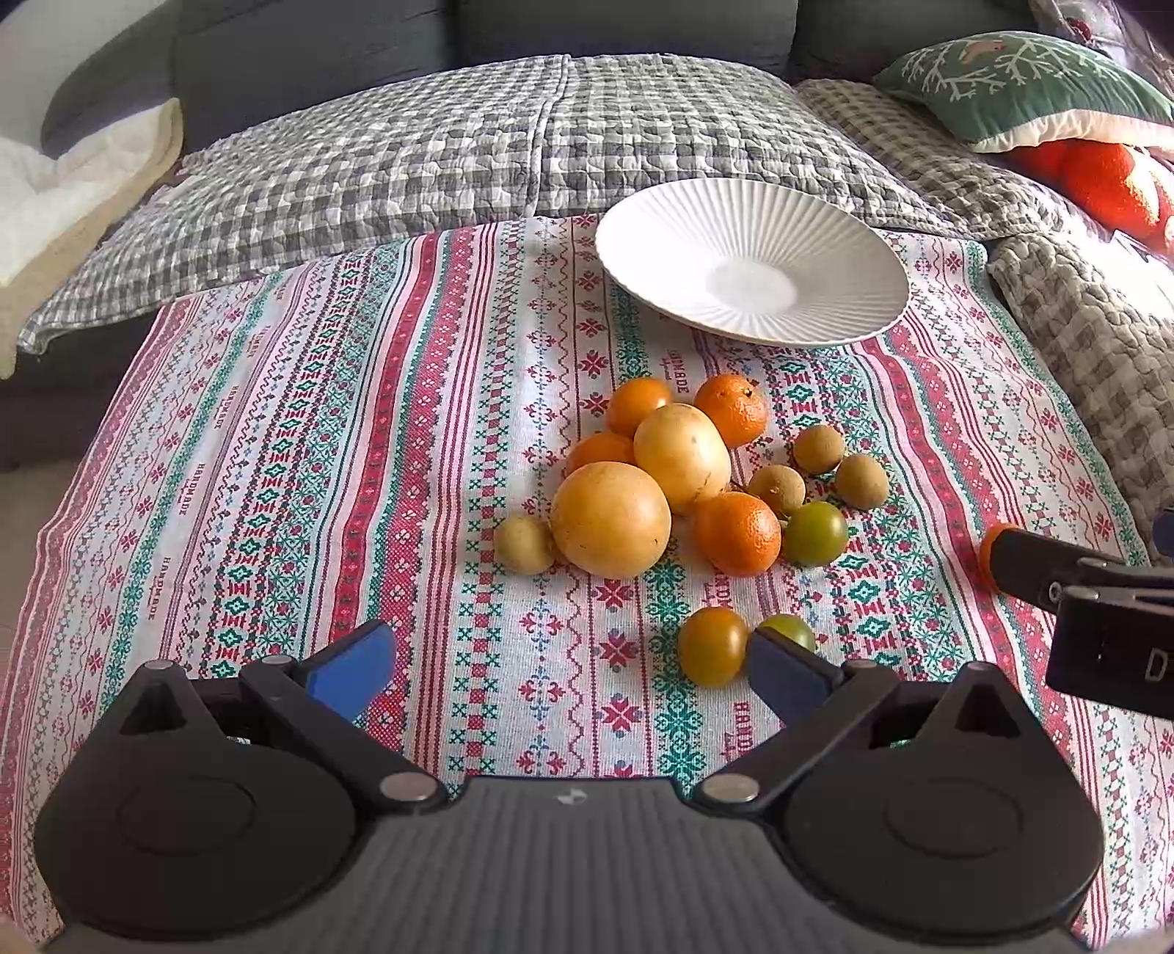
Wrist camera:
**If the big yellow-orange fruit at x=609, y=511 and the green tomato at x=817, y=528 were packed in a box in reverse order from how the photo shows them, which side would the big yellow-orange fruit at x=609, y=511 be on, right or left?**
right

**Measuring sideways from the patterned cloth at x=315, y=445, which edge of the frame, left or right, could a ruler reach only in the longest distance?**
right

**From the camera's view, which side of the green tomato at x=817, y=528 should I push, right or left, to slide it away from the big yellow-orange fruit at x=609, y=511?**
left

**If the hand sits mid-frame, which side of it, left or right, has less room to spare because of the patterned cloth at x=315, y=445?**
left

